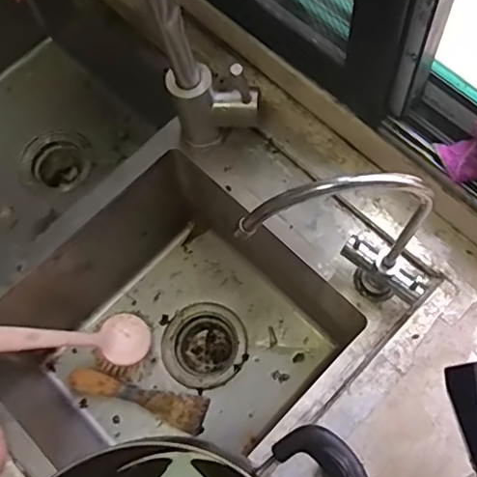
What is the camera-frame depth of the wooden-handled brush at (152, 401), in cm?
70.0
